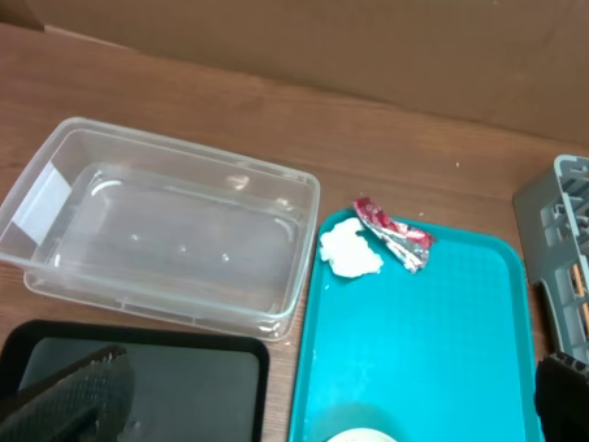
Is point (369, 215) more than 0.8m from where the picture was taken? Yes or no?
no
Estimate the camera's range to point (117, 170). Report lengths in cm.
Along the camera's viewing axis, point (117, 170) is 59cm out.
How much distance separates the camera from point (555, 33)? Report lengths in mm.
Looking through the camera, point (555, 33) is about 562mm away.
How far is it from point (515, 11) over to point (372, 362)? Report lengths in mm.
The distance from point (515, 11) to point (372, 362) is 507mm.
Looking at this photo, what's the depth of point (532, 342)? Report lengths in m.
From the viewpoint of this photo, point (532, 342) is 0.54m away.
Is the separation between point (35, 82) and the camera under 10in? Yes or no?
no
